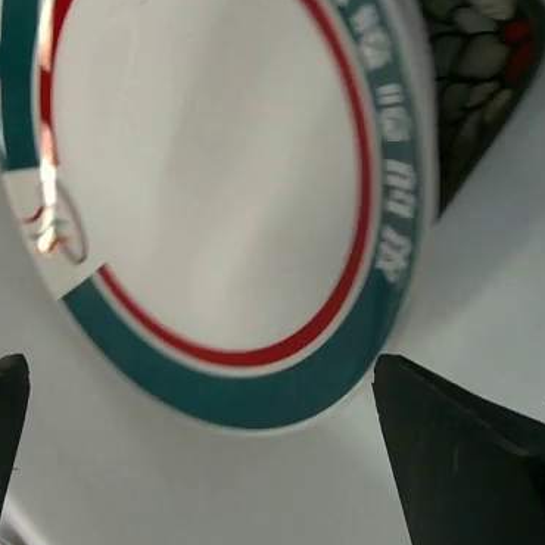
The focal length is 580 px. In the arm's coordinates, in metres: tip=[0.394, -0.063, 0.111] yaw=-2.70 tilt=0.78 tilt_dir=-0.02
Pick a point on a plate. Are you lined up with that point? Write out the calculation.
Plate: at (206, 96)
Going straight down, the gripper lands at: (320, 284)
Gap right in the image ≈ -0.051 m
Gap up in the image ≈ 0.052 m
Image right, in the arm's axes = (cos(yaw), sin(yaw)) = (cos(-2.70), sin(-2.70)) = (-0.904, -0.427)
Image up, in the arm's axes = (-sin(yaw), cos(yaw)) = (0.427, -0.904)
Move = gap right · image right + gap up · image up = -0.051 · (-0.904, -0.427) + 0.052 · (0.427, -0.904) = (0.068, -0.025) m
New position = tip + move = (0.394, -0.063) + (0.068, -0.025) = (0.462, -0.088) m
Length of the move = √(0.068² + (-0.025)²) = 0.072 m
Lined up (within 0.02 m)? 0.072 ≥ 0.02, so no
